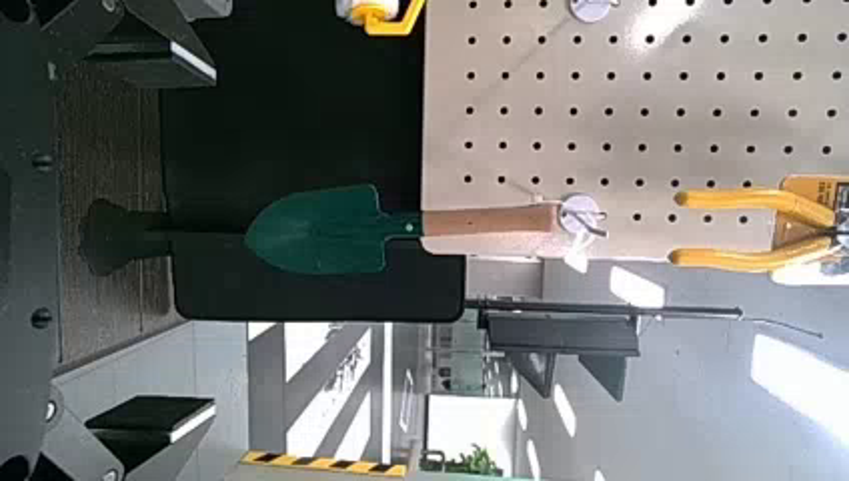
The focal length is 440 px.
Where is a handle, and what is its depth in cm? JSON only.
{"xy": [531, 217], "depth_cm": 27.8}
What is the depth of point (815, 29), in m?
0.34
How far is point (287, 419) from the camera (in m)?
2.63
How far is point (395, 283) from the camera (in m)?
0.42
